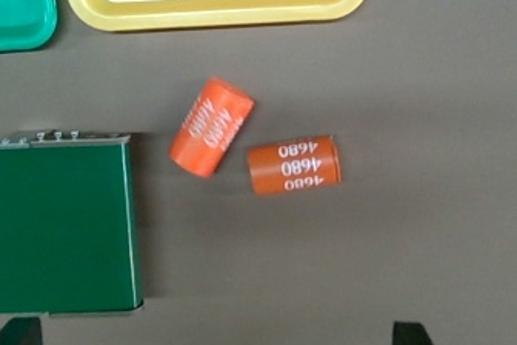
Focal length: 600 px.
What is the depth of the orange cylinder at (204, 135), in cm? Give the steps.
Real span ≈ 8.7 cm
Endpoints: (185, 169), (234, 87)
Apparent span = √((234 - 185)² + (169 - 87)²) = 96 px
Depth = focal length × real span / apparent span = 600 × 8.7 / 96 = 54.4 cm
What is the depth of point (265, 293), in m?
0.594
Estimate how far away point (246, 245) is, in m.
0.586
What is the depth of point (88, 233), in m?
0.515
